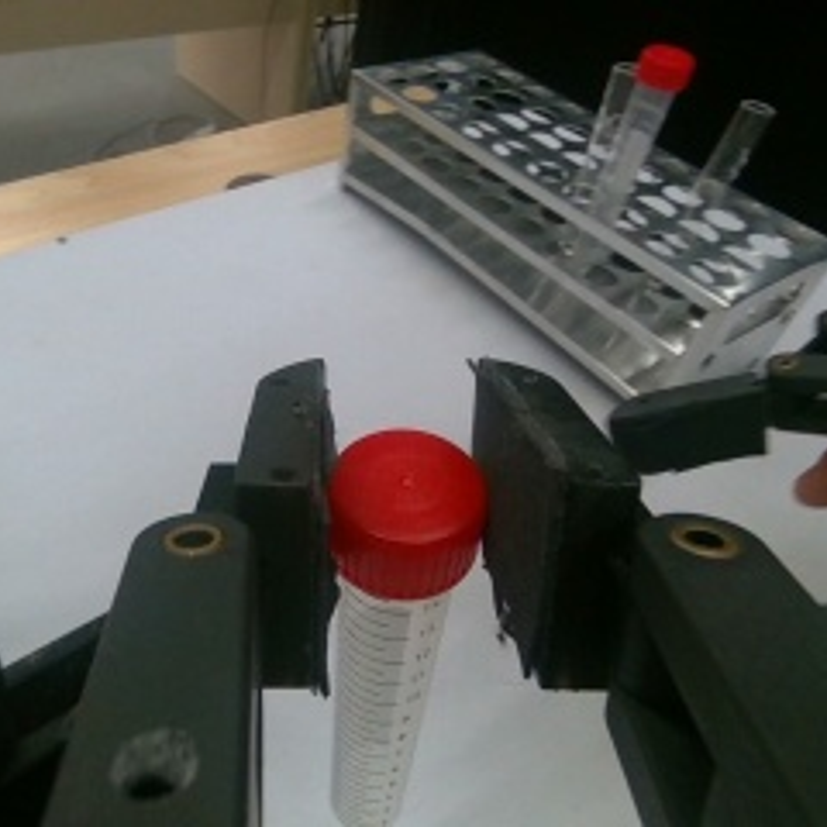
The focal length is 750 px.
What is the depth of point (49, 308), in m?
0.352
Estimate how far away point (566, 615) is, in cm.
8.1
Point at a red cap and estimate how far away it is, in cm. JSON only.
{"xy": [408, 487], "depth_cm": 9.7}
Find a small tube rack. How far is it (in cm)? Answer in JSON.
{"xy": [666, 329], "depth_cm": 32.3}
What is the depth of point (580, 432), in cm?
8.5
